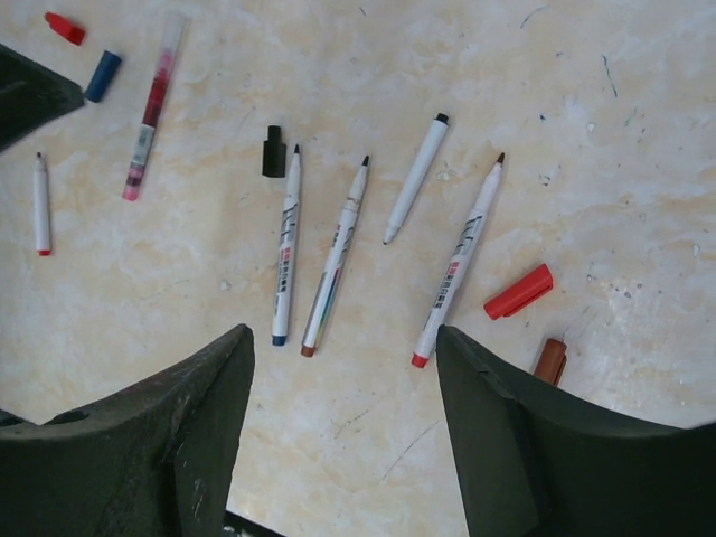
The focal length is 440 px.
An arm moving in from the image's right side grabs the first object it reaches horizontally. Which is it, the white pen at pixel (439, 128) or the blue cap at pixel (107, 66)? the white pen
With pixel rows counted downward from the top edge, which has the smaller row number, the small red cap at pixel (538, 282) or the white pen at pixel (439, 128)? the white pen
With a gradient filter shading the lower part of the frame, which of the red pen at pixel (175, 25) or the small red cap at pixel (538, 282) receives heavier shading? the small red cap
To slide the red pen at pixel (175, 25) until it touches the white pen at pixel (439, 128), which way, right or left, must the red pen at pixel (175, 25) be pushed as seen in the image? right
Is it untrue that the red pen at pixel (175, 25) is not right of the small red cap at pixel (538, 282)? no
